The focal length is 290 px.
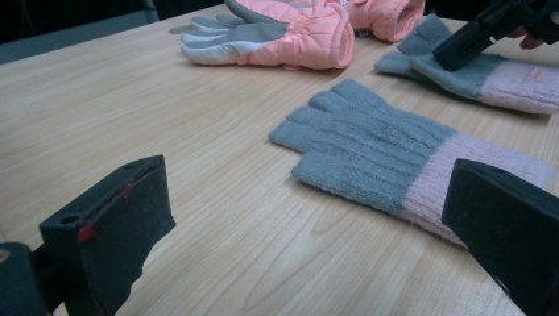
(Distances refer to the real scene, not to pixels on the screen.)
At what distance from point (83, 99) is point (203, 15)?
31.4 centimetres

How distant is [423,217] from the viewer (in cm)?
14.3

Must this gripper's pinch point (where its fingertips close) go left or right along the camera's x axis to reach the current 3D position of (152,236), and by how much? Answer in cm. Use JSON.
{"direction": "left", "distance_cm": 4.6}

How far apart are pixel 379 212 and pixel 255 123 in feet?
0.401

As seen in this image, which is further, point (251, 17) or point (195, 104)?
point (251, 17)

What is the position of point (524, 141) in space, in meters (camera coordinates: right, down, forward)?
(0.171, -0.012, 0.198)

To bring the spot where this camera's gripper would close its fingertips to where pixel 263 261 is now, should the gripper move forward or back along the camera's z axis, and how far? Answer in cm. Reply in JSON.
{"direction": "forward", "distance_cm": 2.6}

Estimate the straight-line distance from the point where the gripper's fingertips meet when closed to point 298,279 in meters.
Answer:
0.052

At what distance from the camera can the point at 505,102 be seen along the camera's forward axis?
22.6 cm

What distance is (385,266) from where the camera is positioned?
134mm

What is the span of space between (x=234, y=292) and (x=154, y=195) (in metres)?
0.069

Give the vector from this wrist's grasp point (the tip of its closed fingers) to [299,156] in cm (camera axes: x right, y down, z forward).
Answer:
(0.5, -0.9, 8.6)

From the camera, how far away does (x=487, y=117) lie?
222 mm

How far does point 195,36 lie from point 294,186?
258mm

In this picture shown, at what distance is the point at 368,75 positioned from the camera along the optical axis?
11.42 inches

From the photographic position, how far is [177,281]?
134 millimetres

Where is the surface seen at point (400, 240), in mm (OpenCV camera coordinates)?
(61, 41, 144)

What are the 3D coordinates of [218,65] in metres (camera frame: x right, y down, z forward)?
(-0.071, -0.109, 0.333)

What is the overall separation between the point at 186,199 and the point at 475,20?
279mm

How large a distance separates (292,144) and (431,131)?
9.3cm

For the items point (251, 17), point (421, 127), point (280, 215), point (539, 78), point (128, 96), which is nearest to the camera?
point (280, 215)

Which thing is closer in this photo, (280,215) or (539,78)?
(280,215)

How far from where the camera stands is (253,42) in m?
0.299

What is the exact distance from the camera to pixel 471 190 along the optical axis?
3.15 inches

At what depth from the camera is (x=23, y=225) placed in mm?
164

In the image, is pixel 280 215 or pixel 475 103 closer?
pixel 280 215

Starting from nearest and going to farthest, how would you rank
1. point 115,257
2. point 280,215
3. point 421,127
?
point 115,257 → point 280,215 → point 421,127
